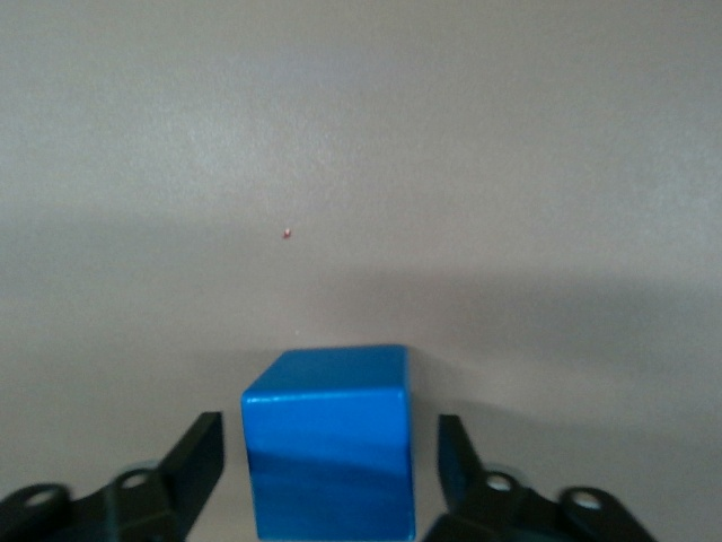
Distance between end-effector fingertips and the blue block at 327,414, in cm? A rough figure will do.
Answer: approx. 4 centimetres
